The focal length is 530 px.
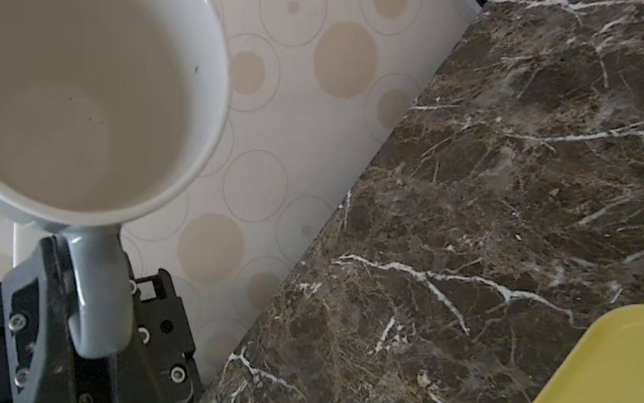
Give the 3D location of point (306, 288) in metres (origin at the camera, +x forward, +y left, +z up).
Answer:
(0.731, 0.028, -0.109)

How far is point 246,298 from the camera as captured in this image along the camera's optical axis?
32.46 inches

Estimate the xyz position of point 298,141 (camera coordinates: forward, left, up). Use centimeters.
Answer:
(81.4, 4.2, 8.6)

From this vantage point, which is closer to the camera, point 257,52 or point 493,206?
point 493,206

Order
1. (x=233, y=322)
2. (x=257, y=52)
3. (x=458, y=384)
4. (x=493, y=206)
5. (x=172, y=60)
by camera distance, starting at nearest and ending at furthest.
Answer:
(x=172, y=60)
(x=458, y=384)
(x=493, y=206)
(x=257, y=52)
(x=233, y=322)

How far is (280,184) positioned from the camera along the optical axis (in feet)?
2.670

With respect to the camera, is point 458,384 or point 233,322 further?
point 233,322

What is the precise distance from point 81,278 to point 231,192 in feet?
2.131

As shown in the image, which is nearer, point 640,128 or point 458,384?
point 458,384

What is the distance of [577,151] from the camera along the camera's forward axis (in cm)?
55.9

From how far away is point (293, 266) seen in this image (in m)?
0.851

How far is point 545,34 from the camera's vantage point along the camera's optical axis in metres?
0.694

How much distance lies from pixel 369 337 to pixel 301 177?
0.297 metres

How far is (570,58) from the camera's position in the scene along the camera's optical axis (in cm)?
63.9

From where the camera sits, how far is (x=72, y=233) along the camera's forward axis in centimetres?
12.8

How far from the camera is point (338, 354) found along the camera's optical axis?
2.021ft

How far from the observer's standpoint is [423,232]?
636mm

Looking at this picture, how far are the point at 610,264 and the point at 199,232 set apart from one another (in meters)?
0.497

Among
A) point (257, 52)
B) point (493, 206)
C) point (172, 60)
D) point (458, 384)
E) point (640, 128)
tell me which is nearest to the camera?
point (172, 60)

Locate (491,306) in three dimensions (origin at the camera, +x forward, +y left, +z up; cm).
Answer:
(52.1, -14.2, -8.7)

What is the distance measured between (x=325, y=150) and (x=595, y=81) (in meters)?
0.357

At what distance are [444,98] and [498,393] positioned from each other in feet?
1.312

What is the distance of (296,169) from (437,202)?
0.244m
